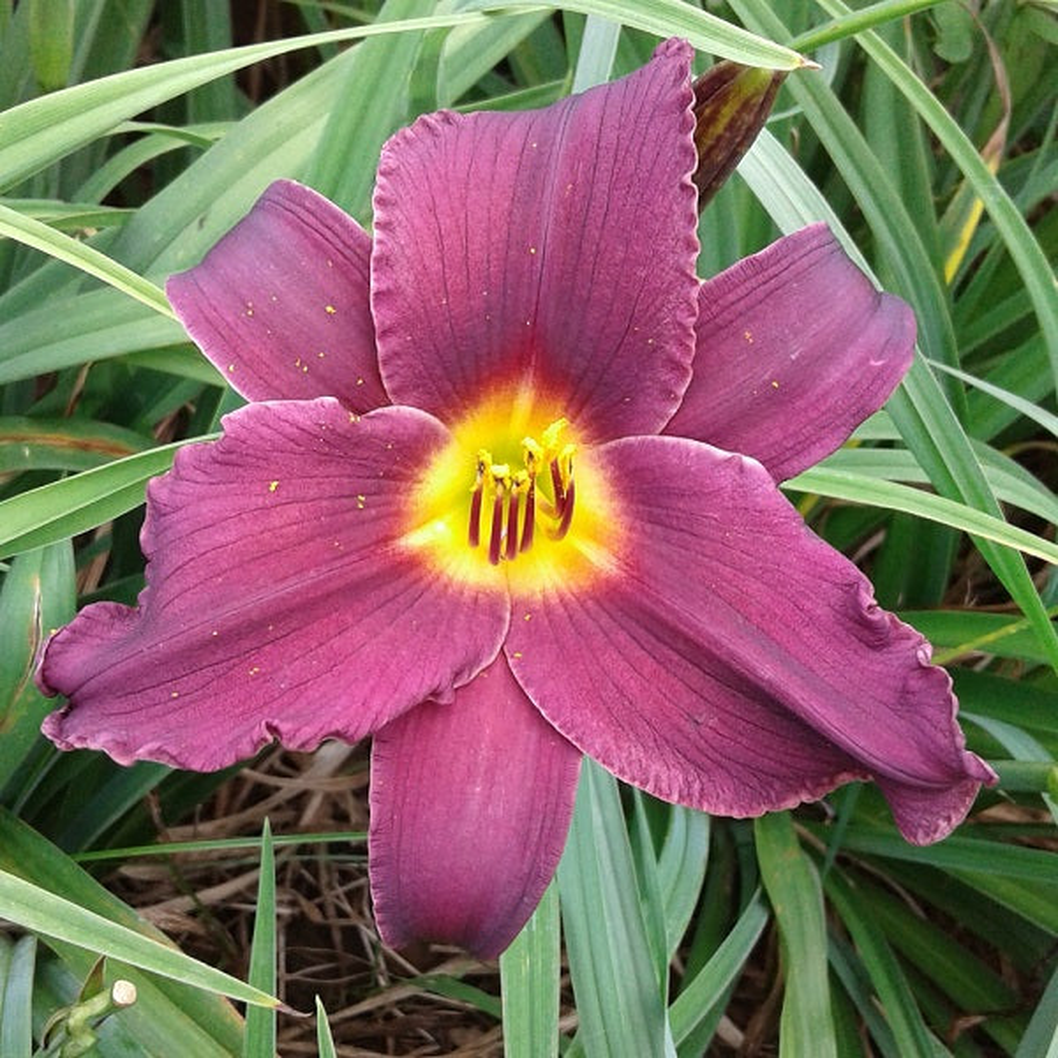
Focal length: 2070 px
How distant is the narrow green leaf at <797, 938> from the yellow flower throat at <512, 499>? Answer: About 109 mm
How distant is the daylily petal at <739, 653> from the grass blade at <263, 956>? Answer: About 85 mm
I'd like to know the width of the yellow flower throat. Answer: About 30 mm
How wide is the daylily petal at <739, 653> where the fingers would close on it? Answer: About 43 mm
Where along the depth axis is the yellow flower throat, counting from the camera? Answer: About 316 mm
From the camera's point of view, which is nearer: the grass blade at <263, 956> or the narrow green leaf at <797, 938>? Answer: The grass blade
